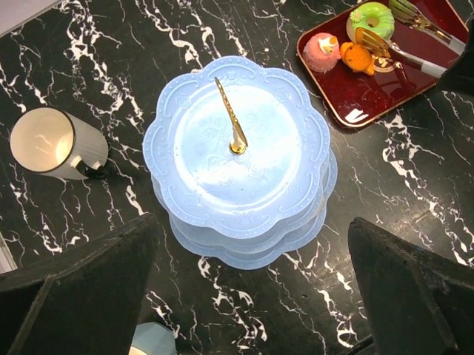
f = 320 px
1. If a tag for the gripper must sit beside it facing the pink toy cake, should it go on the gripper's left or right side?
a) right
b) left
a
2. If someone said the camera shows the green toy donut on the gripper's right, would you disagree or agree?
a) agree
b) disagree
a
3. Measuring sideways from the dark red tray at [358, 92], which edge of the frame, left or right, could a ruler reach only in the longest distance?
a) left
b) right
a
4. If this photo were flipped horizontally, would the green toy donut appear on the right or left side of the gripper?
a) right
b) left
b
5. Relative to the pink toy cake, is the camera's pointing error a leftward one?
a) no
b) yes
b
